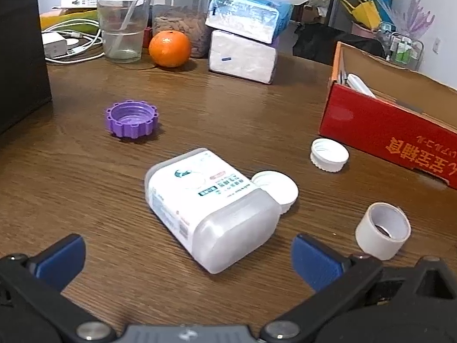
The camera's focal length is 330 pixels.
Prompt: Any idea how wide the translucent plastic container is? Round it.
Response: 4 in.

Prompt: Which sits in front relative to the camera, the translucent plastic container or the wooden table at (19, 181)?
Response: The translucent plastic container.

